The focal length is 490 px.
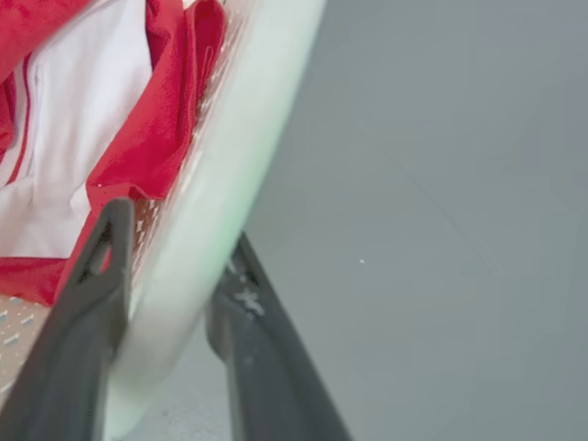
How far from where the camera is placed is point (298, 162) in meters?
0.276

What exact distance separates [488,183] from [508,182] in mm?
10

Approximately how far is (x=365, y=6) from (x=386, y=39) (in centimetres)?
2.1

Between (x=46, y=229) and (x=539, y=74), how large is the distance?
0.265 meters

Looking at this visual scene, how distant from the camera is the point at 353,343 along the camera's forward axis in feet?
0.949

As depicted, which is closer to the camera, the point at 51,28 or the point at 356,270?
the point at 51,28

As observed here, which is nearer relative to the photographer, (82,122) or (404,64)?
(82,122)

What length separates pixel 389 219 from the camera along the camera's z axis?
288 mm

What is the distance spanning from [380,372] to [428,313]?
4.1 centimetres

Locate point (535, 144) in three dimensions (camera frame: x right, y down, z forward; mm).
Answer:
(123, -41, 296)

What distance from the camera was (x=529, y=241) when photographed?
0.986ft

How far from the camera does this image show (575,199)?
11.89 inches

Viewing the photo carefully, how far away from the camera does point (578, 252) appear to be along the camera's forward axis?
30.5 cm

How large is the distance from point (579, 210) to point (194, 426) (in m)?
0.234

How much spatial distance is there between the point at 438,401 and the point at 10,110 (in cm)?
26.8

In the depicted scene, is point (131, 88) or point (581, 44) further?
point (581, 44)

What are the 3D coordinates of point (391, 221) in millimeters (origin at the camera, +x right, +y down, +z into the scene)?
(50, 0, 288)

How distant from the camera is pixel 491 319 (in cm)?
30.1

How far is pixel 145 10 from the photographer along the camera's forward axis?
0.202 m

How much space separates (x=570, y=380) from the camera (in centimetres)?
31.0

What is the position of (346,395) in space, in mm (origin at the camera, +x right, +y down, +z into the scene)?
(26, 94, 289)
